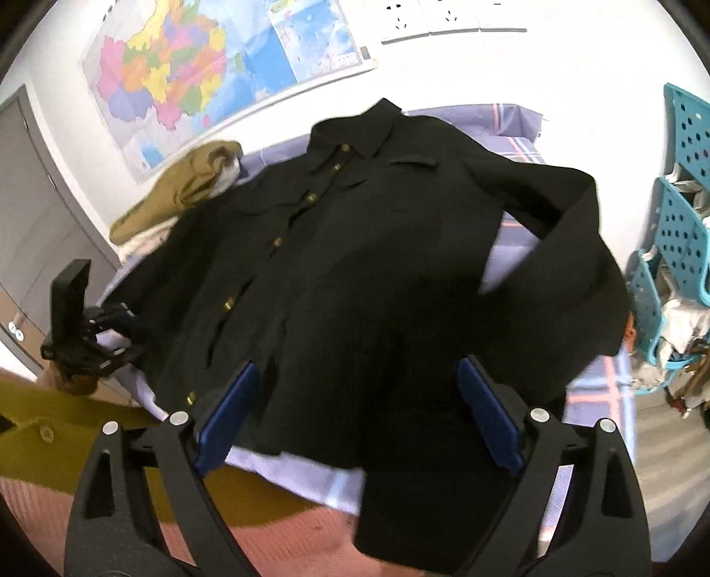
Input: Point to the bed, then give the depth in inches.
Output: (515, 147), 11.5in
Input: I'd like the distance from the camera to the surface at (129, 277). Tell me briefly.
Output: 8.8in or so.
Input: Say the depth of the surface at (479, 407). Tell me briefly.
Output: Roughly 3.4in.
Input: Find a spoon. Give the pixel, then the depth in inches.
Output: I can't answer that: there isn't a spoon in the photo.
